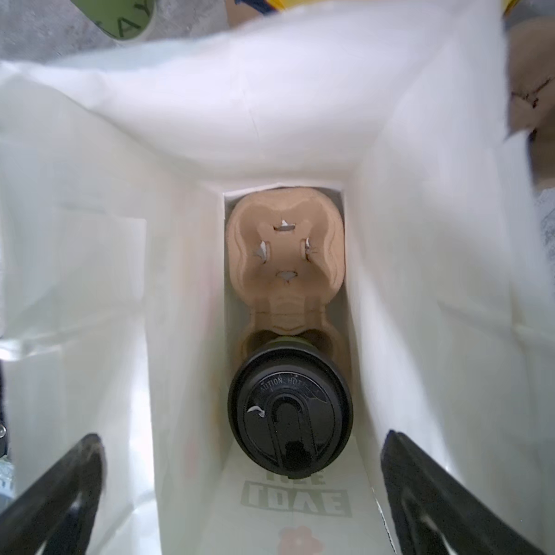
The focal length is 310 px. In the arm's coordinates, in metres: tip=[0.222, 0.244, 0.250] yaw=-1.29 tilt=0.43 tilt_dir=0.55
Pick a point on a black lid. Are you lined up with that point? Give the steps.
Black lid: pixel (290, 407)
Where the gripper would land: (267, 313)
Gap right in the image: about 0.020 m
Gap up in the image: about -0.041 m
Image right, in the arm's axes = (cos(yaw), sin(yaw)) = (cos(-1.29), sin(-1.29)) = (0.277, -0.961)
Image up, in the arm's axes = (-sin(yaw), cos(yaw)) = (0.961, 0.277)
Move = gap right * image right + gap up * image up = 0.020 * (0.277, -0.961) + (-0.041) * (0.961, 0.277) = (-0.034, -0.031) m
Goal = tip + move = (0.222, 0.244) + (-0.034, -0.031) = (0.188, 0.213) m
Distance to move = sqrt((-0.034)^2 + (-0.031)^2) = 0.046 m
Lined up (within 0.02 m)? 0.046 >= 0.02, so no
